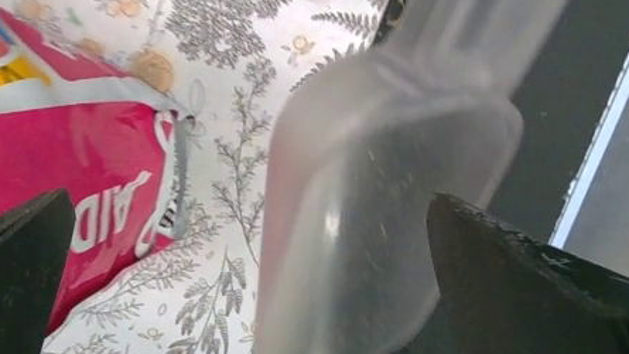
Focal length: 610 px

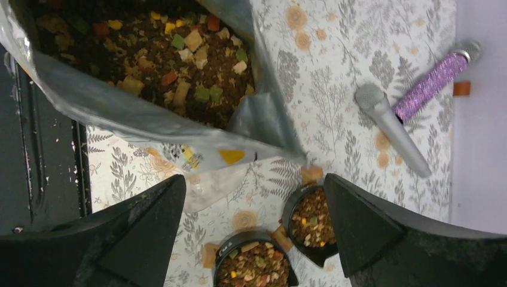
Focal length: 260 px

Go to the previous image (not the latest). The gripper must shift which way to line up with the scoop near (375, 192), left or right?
Right

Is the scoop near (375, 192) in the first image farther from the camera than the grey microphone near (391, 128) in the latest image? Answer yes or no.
No

